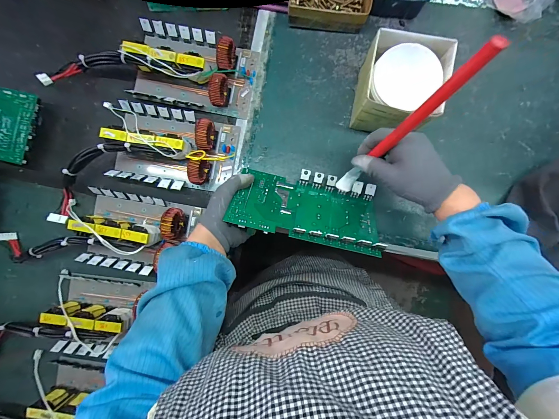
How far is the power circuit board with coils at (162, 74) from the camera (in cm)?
44.9
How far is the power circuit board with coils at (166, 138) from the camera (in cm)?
44.6
